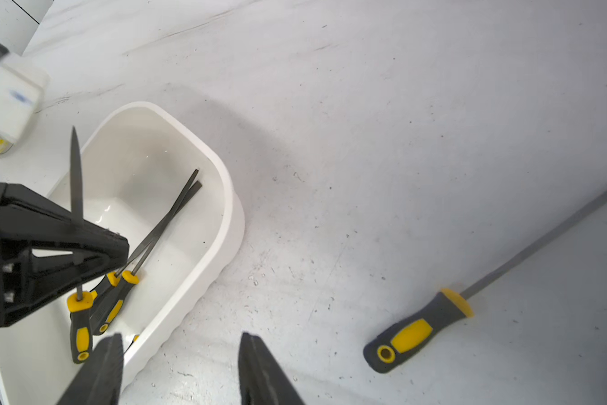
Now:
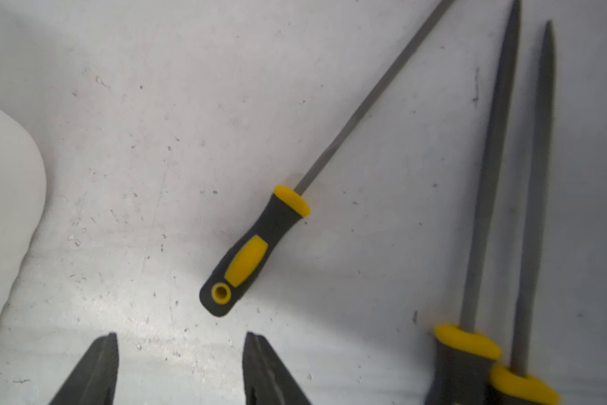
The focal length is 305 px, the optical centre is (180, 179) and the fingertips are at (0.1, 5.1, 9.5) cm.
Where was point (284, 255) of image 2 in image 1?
[442, 343]
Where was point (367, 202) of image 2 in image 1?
[526, 323]
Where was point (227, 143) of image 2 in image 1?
[399, 245]
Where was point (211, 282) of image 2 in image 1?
[376, 343]
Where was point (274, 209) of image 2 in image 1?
[441, 304]
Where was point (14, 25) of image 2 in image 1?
[236, 124]
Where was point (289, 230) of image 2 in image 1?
[451, 324]
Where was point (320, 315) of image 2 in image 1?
[473, 404]
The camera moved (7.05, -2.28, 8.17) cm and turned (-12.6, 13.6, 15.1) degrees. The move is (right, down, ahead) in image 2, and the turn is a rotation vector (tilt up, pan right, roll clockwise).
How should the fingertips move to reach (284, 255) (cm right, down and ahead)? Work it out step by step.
Same point in image 1: (442, 343)
Lens distortion: small
Corrected for the turn = (442, 343) rotated by (12.6, -13.6, -15.1) degrees = (343, 199)
Parallax in x = 343 − 284 = 59 px
Pixels from centre = 343 − 180 = 163 px
Depth = (focal length × move right − pixels from centre × move ahead) / parallax = (305 × 7.05 − 163 × 8.17) / 59 = (2150.25 − 1331.71) / 59 = 818.54 / 59 = 13.9 cm
Right of the camera ≈ 4.7 cm
Down from the camera ≈ 3.3 cm
Offset = (right, down, depth) − fingertips = (4.7, 3.3, 13.9) − (0.1, 5.1, 9.5) = (4.6, -1.8, 4.4) cm
Would the fingertips close on that exact spot? no
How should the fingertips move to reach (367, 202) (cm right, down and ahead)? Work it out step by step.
Same point in image 1: (526, 323)
Lens distortion: small, but non-square pixels can throw off triangulation
Depth by eye ≈ 12.8 cm
Right of the camera = (x − centre x) × depth / focal length = (367 − 180) × 12.8 / 305 = 7.8 cm
Down from the camera = (y − centre y) × depth / focal length = (202 − 179) × 12.8 / 305 = 1.0 cm
Offset = (right, down, depth) − fingertips = (7.8, 1.0, 12.8) − (0.1, 5.1, 9.5) = (7.7, -4.1, 3.3) cm
Would the fingertips close on that exact spot? no
